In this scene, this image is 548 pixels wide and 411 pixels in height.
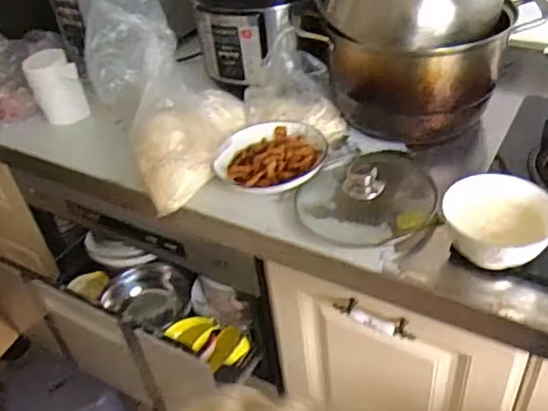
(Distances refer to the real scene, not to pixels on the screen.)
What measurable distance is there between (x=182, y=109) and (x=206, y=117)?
1.91 inches

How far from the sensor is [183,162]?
2.732 feet

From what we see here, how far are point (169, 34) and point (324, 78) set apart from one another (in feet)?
0.836

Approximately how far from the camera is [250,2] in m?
0.961

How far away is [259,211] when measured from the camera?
2.731 ft

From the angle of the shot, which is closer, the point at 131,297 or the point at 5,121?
the point at 5,121

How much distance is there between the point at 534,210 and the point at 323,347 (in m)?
0.416

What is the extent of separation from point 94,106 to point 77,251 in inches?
14.29

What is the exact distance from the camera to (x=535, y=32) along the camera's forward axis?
99.8cm

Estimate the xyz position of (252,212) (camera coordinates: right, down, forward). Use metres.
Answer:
(-0.032, 0.010, 0.834)

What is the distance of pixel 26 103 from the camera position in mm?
1008

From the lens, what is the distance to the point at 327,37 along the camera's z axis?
862 mm

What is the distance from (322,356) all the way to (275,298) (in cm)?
13.3

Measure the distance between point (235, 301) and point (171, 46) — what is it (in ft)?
1.561

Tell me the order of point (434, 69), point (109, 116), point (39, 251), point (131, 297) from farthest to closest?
point (39, 251)
point (131, 297)
point (109, 116)
point (434, 69)

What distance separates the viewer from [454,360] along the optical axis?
0.791 meters

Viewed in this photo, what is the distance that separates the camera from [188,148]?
840mm

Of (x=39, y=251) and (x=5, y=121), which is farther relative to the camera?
(x=39, y=251)

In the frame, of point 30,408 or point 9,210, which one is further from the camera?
point 30,408

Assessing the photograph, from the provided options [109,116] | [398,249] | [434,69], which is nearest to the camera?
[398,249]

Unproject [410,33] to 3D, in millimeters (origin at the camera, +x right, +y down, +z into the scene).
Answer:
(194, -244, 805)

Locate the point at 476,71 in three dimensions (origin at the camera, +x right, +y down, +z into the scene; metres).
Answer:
(0.299, -0.197, 0.837)

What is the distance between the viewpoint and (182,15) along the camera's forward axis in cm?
122.1
